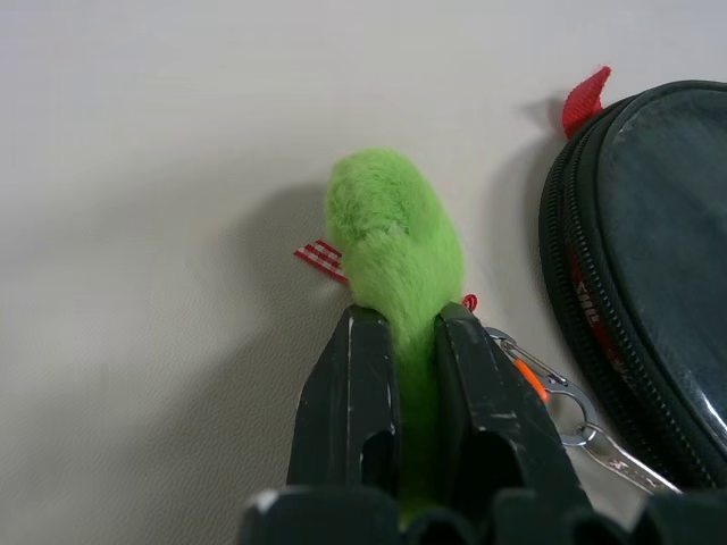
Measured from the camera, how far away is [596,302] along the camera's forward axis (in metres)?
0.114

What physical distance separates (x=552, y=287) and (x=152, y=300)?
10.6 cm

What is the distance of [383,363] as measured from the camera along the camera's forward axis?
7.0 centimetres

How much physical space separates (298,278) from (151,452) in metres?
0.050

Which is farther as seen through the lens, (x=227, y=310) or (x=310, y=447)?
(x=227, y=310)

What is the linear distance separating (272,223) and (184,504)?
0.225ft

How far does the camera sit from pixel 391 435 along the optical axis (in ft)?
0.200

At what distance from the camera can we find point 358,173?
99 mm

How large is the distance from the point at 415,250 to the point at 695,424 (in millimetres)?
74

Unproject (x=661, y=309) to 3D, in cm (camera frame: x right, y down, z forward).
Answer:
(7.6, 0.9, 11.3)

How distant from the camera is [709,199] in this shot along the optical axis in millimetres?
139

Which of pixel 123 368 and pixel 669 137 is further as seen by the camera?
pixel 669 137

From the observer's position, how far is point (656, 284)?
11.7 cm

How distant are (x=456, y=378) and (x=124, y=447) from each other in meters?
0.068

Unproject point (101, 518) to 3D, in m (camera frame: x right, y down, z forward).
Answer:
(-0.049, 0.046, 0.083)

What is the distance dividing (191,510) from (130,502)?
12 millimetres

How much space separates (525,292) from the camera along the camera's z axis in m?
0.129

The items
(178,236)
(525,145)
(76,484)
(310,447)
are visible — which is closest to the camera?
(310,447)

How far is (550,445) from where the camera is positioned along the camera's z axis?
61mm

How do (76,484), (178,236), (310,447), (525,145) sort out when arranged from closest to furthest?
(310,447) < (76,484) < (178,236) < (525,145)

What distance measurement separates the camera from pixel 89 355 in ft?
0.316

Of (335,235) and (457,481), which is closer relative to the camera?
(457,481)

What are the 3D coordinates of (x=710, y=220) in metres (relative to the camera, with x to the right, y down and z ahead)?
(0.106, -0.017, 0.135)
